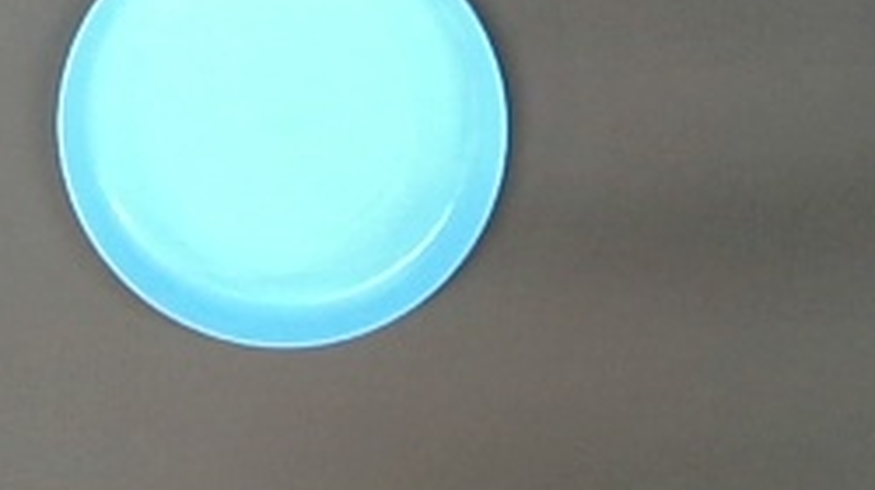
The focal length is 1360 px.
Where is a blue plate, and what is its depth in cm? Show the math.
Pixel: (285, 89)
Edges: (57, 126), (505, 126)
Span in the image = 505 − 57 = 448 px
True span ≈ 18.6 cm
Distance = focal length × true span ÷ span in the image = 1360 × 18.6 ÷ 448 = 56.5 cm
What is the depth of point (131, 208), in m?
0.58
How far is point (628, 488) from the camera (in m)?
0.61
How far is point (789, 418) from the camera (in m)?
0.61
